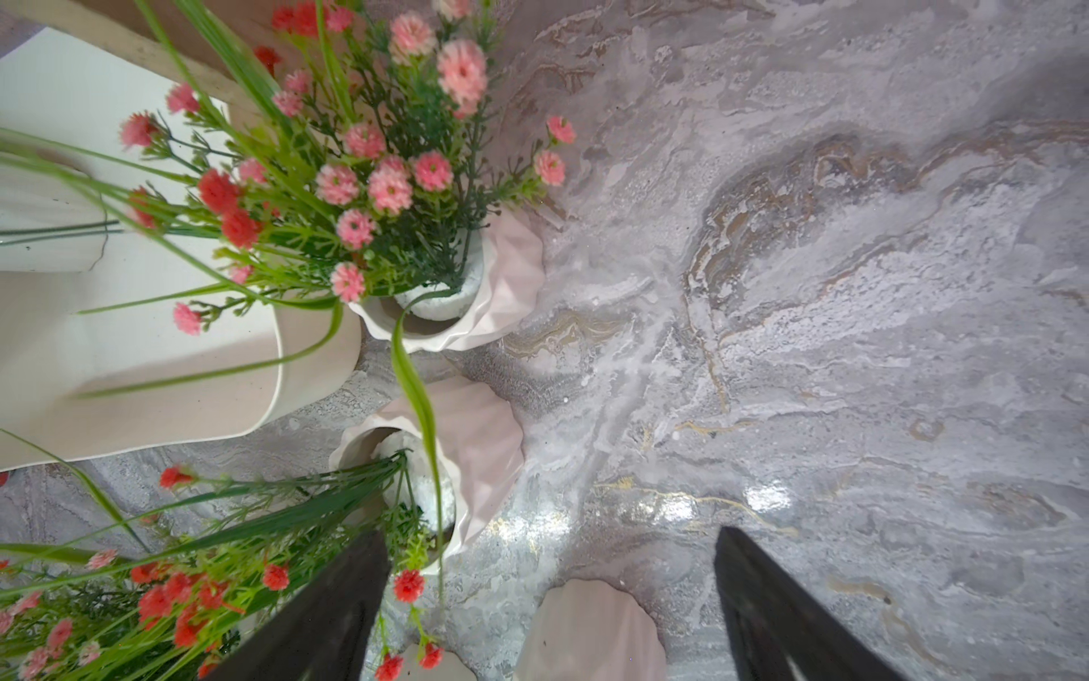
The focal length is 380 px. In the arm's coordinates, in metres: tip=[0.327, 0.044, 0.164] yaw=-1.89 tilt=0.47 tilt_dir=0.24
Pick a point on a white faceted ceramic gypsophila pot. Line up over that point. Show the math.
White faceted ceramic gypsophila pot: pixel (478, 431)
Spot straight below the gripper: (610, 403)
Gap right in the picture: about -0.070 m
Gap up in the picture: about -0.009 m
Picture right, in the arm's axes = (cos(yaw), sin(yaw)) = (cos(-1.89), sin(-1.89)) = (-0.314, -0.949)
Picture up, in the arm's axes = (-sin(yaw), cos(yaw)) = (0.949, -0.314)
Move = gap right * picture right + gap up * picture up = -0.070 * (-0.314, -0.949) + (-0.009) * (0.949, -0.314) = (0.013, 0.069) m
Goal = tip + move = (0.327, 0.044) + (0.013, 0.069) = (0.340, 0.113) m
Distance to move = sqrt(0.013^2 + 0.069^2) = 0.070 m
Lined up before moving (within 0.02 m)? 0.070 >= 0.02, so no
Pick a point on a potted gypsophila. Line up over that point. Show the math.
Potted gypsophila: pixel (104, 616)
Spot straight below the gripper: (610, 403)
Gap right in the picture: about -0.225 m
Gap up in the picture: about -0.082 m
Picture right, in the arm's axes = (cos(yaw), sin(yaw)) = (cos(-1.89), sin(-1.89)) = (-0.314, -0.949)
Picture up, in the arm's axes = (-sin(yaw), cos(yaw)) = (0.949, -0.314)
Move = gap right * picture right + gap up * picture up = -0.225 * (-0.314, -0.949) + (-0.082) * (0.949, -0.314) = (-0.007, 0.239) m
Goal = tip + move = (0.327, 0.044) + (-0.007, 0.239) = (0.320, 0.283) m
Distance to move = sqrt((-0.007)^2 + 0.239^2) = 0.239 m
Lined up before moving (within 0.02 m)? 0.239 >= 0.02, so no
